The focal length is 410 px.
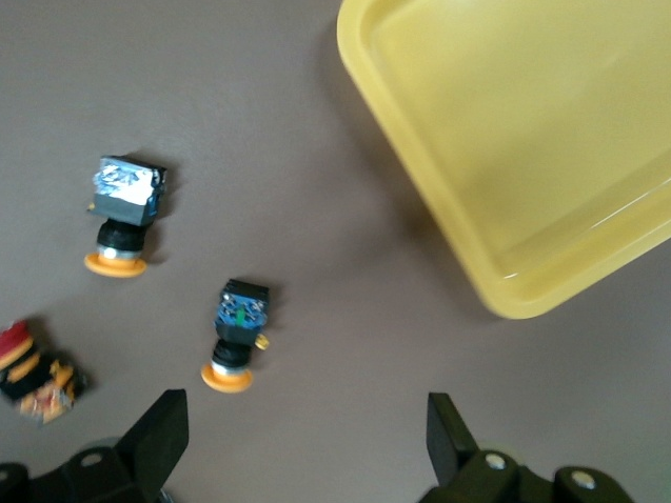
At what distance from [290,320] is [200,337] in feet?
0.241

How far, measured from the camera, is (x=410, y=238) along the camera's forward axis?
315mm

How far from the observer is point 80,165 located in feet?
0.941

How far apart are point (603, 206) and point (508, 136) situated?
100 mm

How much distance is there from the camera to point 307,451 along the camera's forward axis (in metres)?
0.363

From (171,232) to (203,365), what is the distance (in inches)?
4.48

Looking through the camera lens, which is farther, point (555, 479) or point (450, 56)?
point (450, 56)

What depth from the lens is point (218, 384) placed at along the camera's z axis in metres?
0.307

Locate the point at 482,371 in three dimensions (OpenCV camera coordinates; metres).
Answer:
(0.128, 0.105, 0.352)

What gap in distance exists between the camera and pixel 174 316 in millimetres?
322

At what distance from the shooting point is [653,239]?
0.301 m

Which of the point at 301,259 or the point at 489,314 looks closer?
the point at 301,259

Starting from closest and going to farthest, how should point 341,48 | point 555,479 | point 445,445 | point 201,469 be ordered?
1. point 555,479
2. point 445,445
3. point 341,48
4. point 201,469

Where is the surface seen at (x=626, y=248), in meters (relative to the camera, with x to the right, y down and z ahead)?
(0.219, -0.002, 0.302)

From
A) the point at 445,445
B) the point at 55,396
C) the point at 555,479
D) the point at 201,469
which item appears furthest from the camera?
the point at 201,469

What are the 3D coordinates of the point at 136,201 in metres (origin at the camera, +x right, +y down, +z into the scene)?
(-0.132, -0.033, 0.270)

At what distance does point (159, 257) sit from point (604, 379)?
0.395 meters

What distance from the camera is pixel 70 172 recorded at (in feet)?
0.943

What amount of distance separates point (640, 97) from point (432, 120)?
0.516ft

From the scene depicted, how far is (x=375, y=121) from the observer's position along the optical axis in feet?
0.954

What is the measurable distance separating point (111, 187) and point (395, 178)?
7.68 inches

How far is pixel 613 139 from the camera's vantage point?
0.997 feet

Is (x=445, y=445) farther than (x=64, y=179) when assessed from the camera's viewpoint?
No
